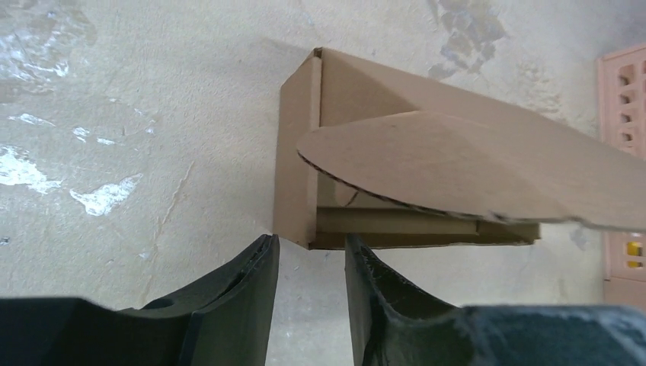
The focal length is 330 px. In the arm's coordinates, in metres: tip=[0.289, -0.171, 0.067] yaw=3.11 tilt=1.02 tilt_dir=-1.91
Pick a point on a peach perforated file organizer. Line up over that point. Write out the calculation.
Peach perforated file organizer: at (622, 65)
Going straight down, the gripper lands at: (305, 240)
Gap right in the image ≈ 0.384 m
Gap up in the image ≈ 0.183 m
Image right, in the arm's axes = (cos(yaw), sin(yaw)) = (cos(3.11), sin(3.11)) = (-1.000, 0.032)
Image up, in the arm's axes = (-sin(yaw), cos(yaw)) = (-0.032, -1.000)
Move = gap right · image right + gap up · image up = 0.384 · (-1.000, 0.032) + 0.183 · (-0.032, -1.000) = (-0.390, -0.171) m
New position = tip + move = (0.289, -0.171) + (-0.390, -0.171) = (-0.101, -0.342) m
Distance to move = √((-0.390)² + (-0.171)²) = 0.426 m
Already lined up (within 0.02 m)? 0.426 ≥ 0.02, so no
